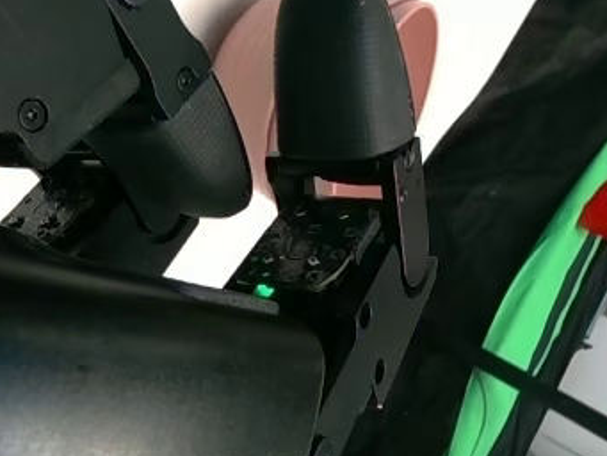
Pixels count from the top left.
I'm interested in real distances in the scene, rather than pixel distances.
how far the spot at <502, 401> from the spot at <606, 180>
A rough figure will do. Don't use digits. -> three hundred forty-six millimetres
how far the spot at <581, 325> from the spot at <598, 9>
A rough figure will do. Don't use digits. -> five hundred ninety-nine millimetres
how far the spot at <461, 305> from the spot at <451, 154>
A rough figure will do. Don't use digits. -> two hundred eight millimetres
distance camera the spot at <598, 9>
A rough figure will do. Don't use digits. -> nine hundred twenty-four millimetres
